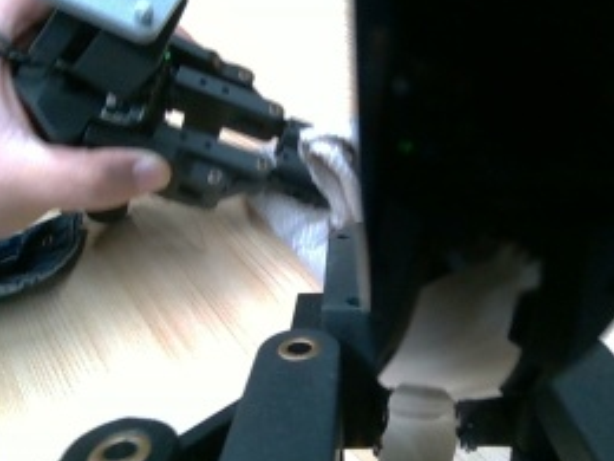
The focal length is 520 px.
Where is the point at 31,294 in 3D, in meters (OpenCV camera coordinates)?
(-0.144, 0.034, 0.287)

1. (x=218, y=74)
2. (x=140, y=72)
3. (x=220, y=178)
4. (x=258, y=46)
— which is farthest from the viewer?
(x=258, y=46)

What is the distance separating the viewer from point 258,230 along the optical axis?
269mm

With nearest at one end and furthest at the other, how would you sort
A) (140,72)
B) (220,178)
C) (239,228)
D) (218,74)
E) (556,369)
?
(556,369) < (140,72) < (220,178) < (218,74) < (239,228)

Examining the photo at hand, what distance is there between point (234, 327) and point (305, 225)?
0.057m

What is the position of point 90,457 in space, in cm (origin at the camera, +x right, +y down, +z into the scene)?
(-2.4, 2.5, 6.0)

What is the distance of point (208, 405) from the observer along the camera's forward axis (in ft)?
0.705

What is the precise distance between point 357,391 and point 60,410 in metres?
0.201

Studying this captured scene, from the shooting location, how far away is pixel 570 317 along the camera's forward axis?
0.168 ft

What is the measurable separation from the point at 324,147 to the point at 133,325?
129 millimetres

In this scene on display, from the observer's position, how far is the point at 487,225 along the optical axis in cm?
4.5

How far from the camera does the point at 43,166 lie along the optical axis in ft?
0.622

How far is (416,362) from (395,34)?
0.041m

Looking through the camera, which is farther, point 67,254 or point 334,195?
point 67,254

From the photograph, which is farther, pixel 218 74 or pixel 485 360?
pixel 218 74

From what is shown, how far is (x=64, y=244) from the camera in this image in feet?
0.933

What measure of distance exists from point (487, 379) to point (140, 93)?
0.181m

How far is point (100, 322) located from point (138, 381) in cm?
4.4

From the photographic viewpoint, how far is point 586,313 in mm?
51

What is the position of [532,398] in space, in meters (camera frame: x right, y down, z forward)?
(0.031, 0.023, 0.068)

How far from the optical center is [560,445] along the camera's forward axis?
6.0 centimetres

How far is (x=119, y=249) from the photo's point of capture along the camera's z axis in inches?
11.44

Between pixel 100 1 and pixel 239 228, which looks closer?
pixel 100 1
